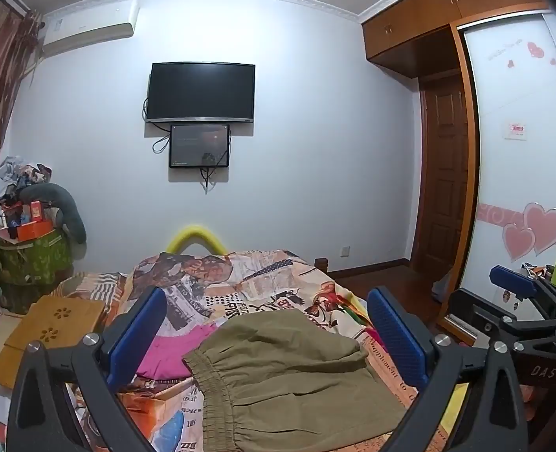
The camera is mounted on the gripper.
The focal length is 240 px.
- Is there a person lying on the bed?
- No, nobody is lying on the bed.
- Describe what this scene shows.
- This is a bedroom with a bed covered in a busy printed cover, with olive green and pink clothing lying on it. Two dark screens hang on the pale wall behind, with an air conditioner near the ceiling on the left. On the right are a brown wooden door and a white panel decorated with pink hearts, and black and blue gripper arms reach in at the bottom.
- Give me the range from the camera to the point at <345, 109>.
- about 5.9 ft
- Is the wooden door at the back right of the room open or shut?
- Shut
